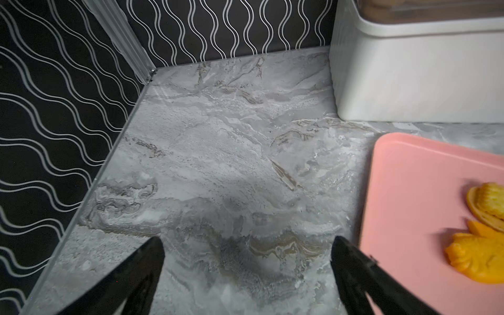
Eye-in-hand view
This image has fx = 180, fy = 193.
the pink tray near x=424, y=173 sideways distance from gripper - right: 20.9 centimeters
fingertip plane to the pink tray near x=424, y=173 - 11.1 centimeters
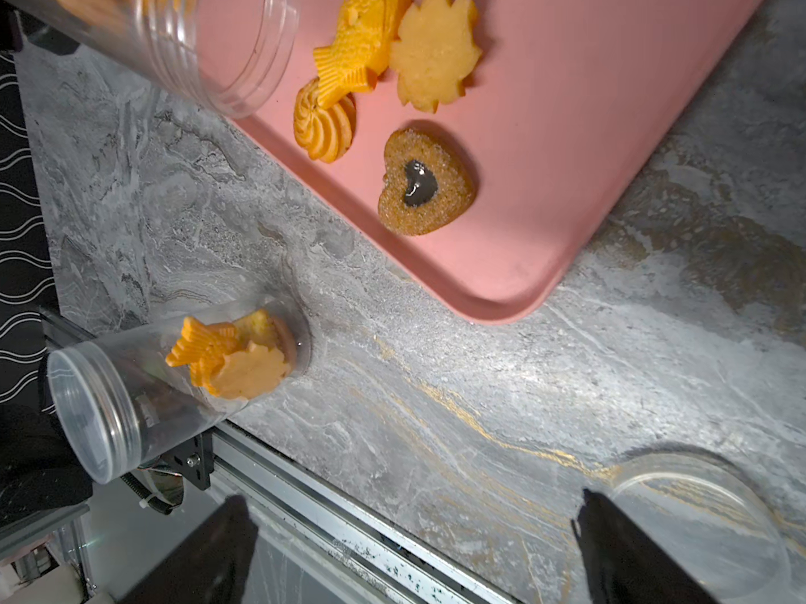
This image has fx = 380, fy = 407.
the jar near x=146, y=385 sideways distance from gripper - left: 13.7 centimeters
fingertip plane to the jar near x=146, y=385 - 8.9 centimeters
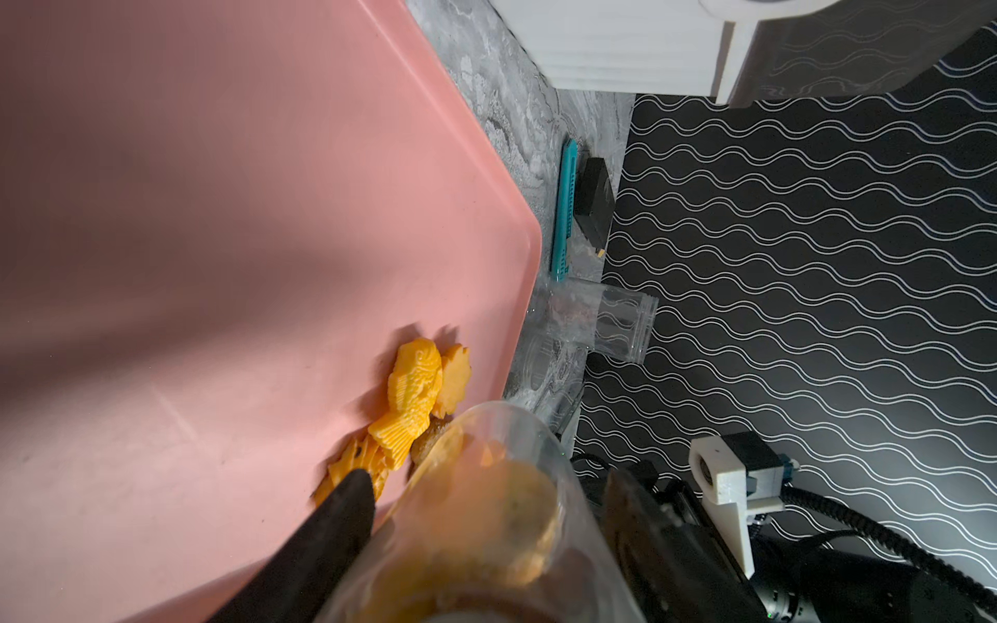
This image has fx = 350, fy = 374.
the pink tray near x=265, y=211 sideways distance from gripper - left: 7.3 centimeters
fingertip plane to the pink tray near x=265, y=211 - 4.9 centimeters
